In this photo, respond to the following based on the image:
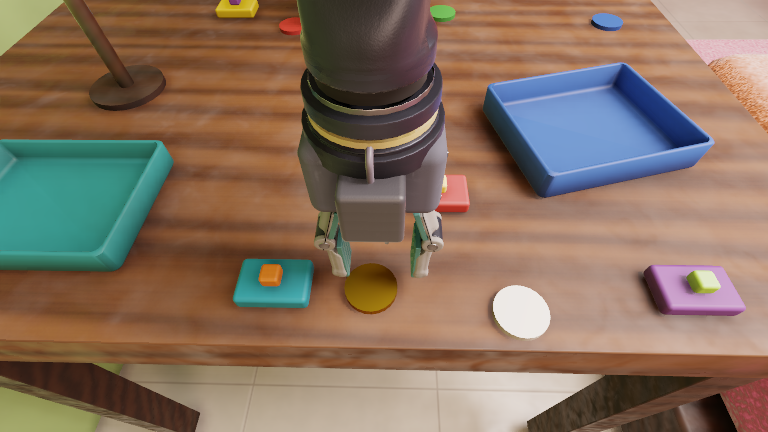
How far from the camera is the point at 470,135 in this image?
431mm

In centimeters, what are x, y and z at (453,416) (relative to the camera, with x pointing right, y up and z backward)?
(17.9, -51.7, -97.3)

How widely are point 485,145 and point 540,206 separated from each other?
9.6 cm

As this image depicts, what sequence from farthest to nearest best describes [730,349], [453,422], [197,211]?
[453,422] → [197,211] → [730,349]

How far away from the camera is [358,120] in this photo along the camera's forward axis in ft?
0.497

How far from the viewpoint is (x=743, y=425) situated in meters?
0.681

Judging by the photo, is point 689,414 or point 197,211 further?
point 689,414

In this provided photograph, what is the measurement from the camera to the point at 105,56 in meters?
0.450

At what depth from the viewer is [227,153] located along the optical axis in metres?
0.420

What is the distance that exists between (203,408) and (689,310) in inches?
42.89

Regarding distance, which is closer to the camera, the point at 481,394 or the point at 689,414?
the point at 689,414

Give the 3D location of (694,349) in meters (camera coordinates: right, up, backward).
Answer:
(0.234, -0.100, -0.284)

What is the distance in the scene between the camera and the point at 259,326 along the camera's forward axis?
0.300 m

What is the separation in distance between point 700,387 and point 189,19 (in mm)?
873

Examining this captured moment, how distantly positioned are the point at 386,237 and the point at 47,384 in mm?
652

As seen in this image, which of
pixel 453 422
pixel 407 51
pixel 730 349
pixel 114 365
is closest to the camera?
pixel 407 51

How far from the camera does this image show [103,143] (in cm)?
39.0

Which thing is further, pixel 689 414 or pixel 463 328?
pixel 689 414

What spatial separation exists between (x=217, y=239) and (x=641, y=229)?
394 mm

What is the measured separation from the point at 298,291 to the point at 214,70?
378 millimetres

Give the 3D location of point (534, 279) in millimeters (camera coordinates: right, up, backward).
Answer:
(128, -54, -321)

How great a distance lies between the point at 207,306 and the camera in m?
0.311

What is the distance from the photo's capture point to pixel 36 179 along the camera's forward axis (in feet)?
1.290
